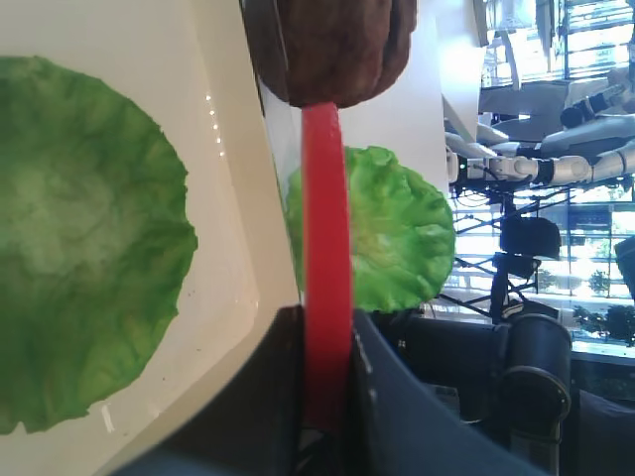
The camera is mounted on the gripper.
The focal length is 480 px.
the surface at (345, 334) z-depth = 95 mm
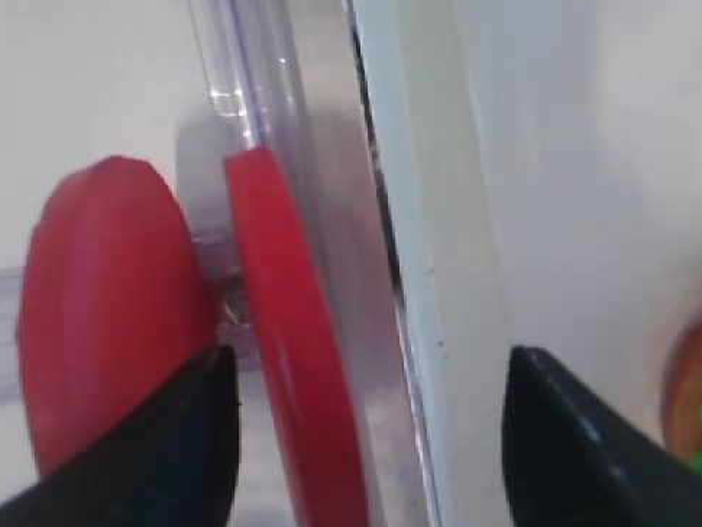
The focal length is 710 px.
the surface at (319, 313) z-depth = 101 mm
